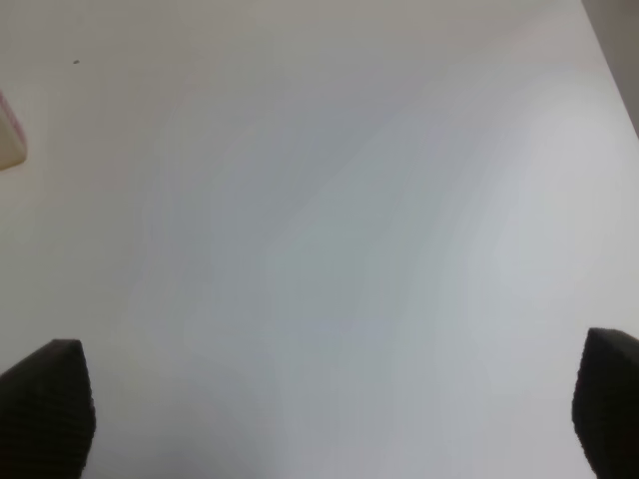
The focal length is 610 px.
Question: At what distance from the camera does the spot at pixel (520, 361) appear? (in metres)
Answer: Roughly 0.352 metres from the viewpoint.

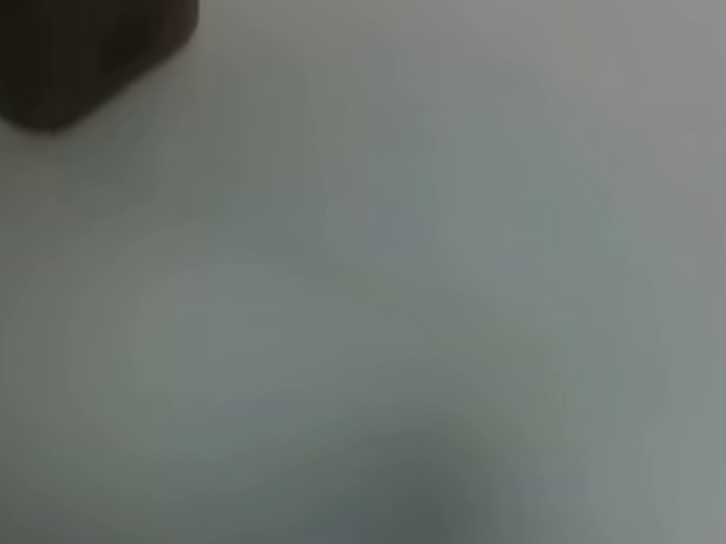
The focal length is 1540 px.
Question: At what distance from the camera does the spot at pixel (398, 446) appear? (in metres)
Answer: Roughly 0.195 metres from the viewpoint.

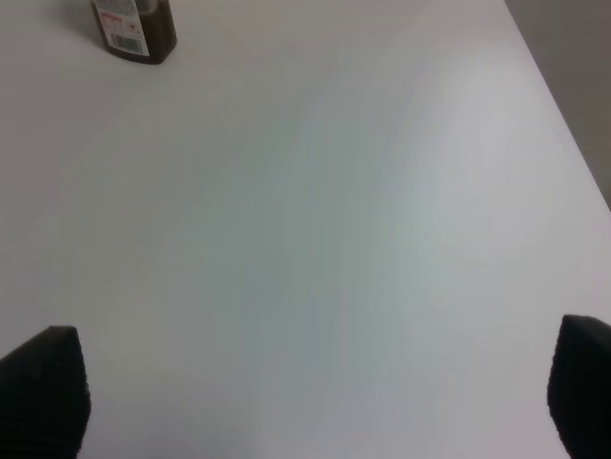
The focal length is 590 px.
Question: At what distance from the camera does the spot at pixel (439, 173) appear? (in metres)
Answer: Roughly 0.429 metres from the viewpoint.

